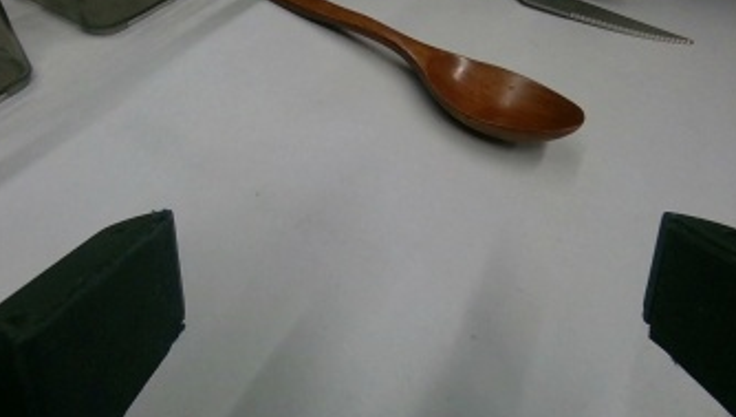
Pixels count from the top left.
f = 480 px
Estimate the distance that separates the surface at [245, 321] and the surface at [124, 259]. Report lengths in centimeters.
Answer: 7.2 centimeters
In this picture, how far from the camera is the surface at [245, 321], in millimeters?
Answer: 134 millimeters
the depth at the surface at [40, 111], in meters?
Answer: 0.169 meters
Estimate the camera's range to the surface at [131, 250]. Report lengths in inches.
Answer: 2.7 inches
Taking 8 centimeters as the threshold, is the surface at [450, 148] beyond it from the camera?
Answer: yes
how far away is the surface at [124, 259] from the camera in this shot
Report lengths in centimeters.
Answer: 6.6 centimeters
